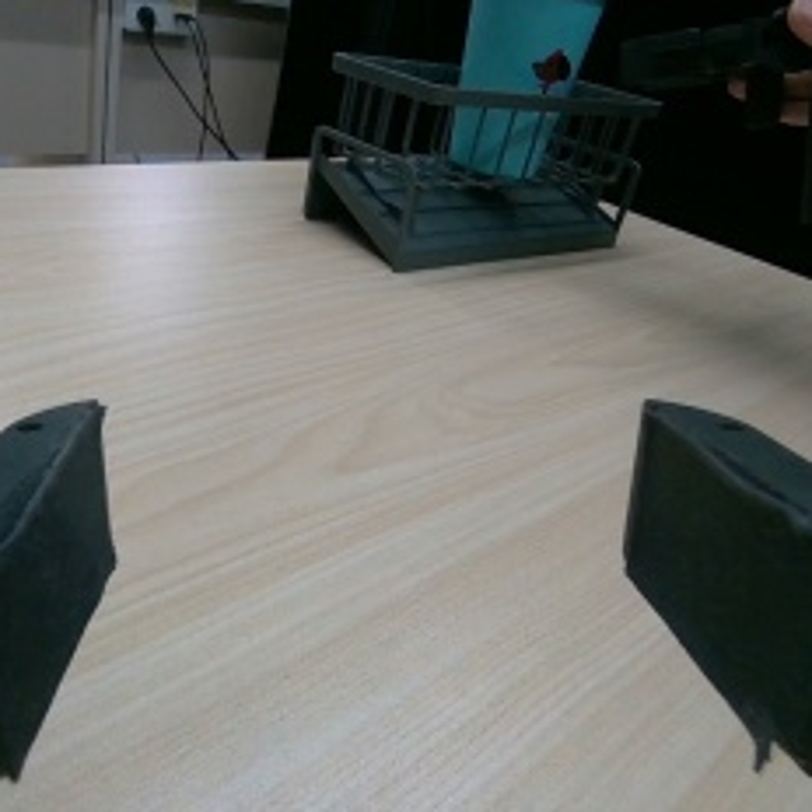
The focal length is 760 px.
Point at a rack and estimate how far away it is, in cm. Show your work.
Pixel: (446, 211)
Endpoints: (468, 259), (490, 92)
Size in the image = sqrt((490 - 468)**2 + (259 - 92)**2) = 168 px
Real size ~ 9.8 cm
Depth = focal length * real size / size in the image = 760 * 9.8 / 168 = 44.3 cm
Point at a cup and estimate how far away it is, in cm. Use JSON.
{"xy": [533, 15], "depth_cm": 44.7}
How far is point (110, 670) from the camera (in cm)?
17.8
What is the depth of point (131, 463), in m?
0.247
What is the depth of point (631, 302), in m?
0.468
